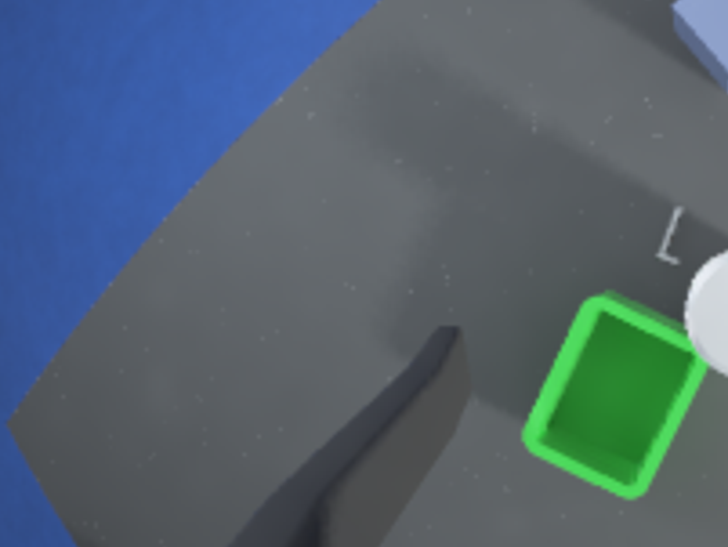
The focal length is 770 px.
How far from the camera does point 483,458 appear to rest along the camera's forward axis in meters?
0.527

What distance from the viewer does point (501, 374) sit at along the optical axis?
519 millimetres

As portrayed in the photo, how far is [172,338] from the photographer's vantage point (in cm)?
64.0

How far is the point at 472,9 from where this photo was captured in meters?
0.523

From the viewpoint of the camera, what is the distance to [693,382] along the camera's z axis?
411mm

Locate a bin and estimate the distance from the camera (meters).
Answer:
[617,393], 0.482 meters

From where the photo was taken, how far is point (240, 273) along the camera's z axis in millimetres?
607
